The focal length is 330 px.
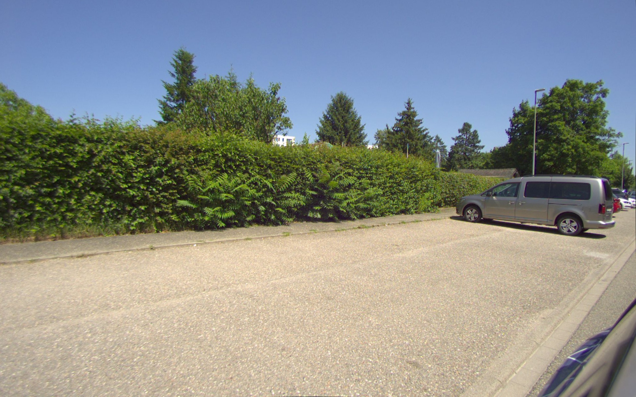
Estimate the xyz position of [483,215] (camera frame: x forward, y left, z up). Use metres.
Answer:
(12.39, -6.39, -0.75)

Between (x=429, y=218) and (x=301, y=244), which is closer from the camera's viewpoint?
(x=301, y=244)

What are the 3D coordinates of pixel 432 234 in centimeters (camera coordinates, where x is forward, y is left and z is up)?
(895, -323, -105)

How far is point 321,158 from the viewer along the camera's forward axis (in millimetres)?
10756

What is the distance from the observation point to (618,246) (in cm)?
837

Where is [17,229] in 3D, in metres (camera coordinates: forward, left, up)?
(6.05, 5.45, -0.62)

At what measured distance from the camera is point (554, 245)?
829 centimetres

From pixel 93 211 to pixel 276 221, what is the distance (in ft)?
14.3

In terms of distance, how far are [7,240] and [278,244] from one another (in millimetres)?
4854

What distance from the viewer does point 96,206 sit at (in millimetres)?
6754

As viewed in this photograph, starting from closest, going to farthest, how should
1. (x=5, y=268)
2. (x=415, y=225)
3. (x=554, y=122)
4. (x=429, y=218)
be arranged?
(x=5, y=268), (x=415, y=225), (x=429, y=218), (x=554, y=122)

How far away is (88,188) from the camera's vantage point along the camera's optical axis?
21.9ft

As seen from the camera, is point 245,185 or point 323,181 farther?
point 323,181

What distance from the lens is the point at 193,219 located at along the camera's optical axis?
7.94 meters

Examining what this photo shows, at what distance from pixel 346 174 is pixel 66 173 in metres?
7.64

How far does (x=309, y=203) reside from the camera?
34.2 ft

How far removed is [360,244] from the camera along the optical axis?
7336 millimetres

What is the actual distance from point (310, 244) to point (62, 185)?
16.7 feet

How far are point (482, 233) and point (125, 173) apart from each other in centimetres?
914

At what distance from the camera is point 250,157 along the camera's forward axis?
29.0 ft

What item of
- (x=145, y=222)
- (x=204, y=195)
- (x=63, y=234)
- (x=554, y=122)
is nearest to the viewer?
(x=63, y=234)

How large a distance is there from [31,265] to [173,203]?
3.12m
